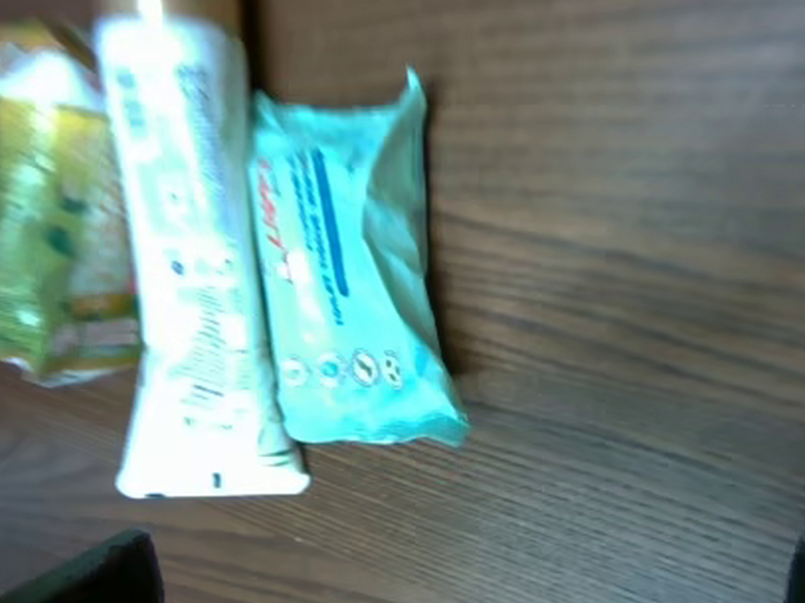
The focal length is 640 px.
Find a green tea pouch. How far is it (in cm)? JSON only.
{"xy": [64, 323], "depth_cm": 25.6}
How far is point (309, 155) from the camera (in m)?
0.217
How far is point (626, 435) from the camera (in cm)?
22.0
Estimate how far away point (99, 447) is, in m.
0.334
